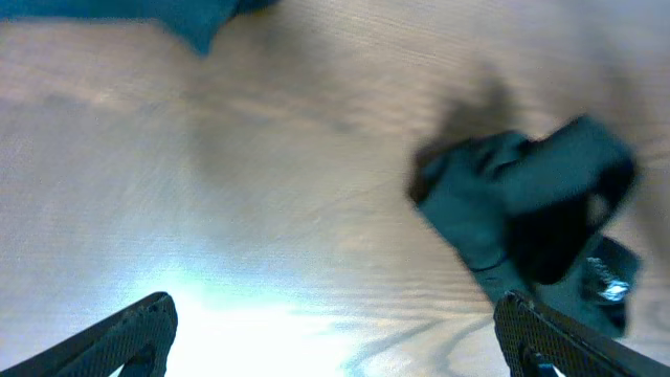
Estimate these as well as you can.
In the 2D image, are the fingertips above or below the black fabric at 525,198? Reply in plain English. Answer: In the 2D image, the fingertips are below the black fabric at 525,198.
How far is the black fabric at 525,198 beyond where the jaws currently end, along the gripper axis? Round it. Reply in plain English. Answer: The black fabric at 525,198: 18 cm.
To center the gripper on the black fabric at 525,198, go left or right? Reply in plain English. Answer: Hmm, right.
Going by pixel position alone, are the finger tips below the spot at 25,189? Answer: Yes.
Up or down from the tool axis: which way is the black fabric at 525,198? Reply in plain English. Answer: Move down.
